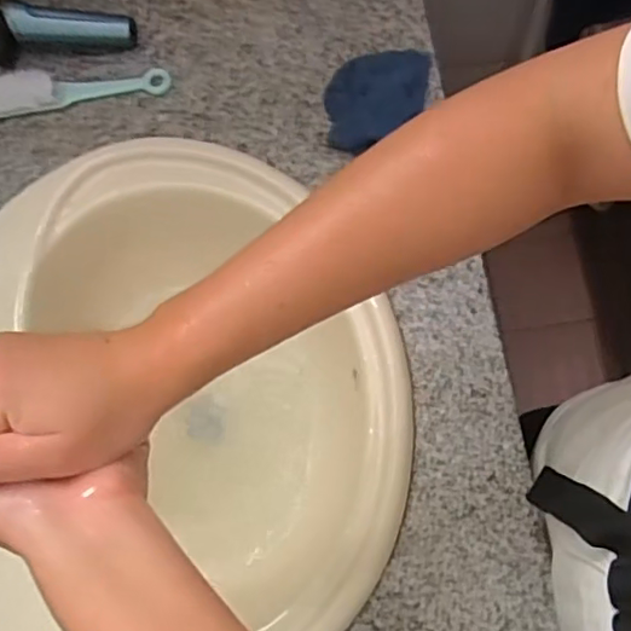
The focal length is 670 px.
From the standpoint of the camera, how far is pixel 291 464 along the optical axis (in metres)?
0.717

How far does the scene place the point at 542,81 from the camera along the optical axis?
317mm

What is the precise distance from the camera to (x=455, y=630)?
55.7 centimetres

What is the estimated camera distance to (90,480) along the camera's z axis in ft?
1.014

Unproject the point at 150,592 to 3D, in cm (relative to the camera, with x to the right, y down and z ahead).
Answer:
(-6.7, 11.6, 27.6)

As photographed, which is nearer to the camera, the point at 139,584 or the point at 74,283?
the point at 139,584

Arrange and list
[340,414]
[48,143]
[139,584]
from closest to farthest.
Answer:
[139,584], [340,414], [48,143]

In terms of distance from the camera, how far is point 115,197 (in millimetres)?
711

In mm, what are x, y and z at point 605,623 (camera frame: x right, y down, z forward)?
(179, 191, 386)

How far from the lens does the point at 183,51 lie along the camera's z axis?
0.761 m

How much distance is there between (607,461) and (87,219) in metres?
0.539

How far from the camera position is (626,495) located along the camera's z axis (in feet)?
1.308

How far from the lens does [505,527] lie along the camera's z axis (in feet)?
1.897

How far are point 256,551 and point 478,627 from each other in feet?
0.791

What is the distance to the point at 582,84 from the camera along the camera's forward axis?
0.305m

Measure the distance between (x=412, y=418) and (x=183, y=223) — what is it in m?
0.312

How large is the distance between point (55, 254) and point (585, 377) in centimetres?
122.1

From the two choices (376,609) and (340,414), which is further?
(340,414)

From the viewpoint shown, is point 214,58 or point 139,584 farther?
point 214,58

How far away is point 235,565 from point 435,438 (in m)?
0.253

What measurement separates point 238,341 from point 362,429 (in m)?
0.335

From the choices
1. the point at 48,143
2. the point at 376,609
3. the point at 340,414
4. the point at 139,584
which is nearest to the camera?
the point at 139,584

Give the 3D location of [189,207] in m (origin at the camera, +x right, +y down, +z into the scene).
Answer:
(-0.124, -0.105, 0.714)
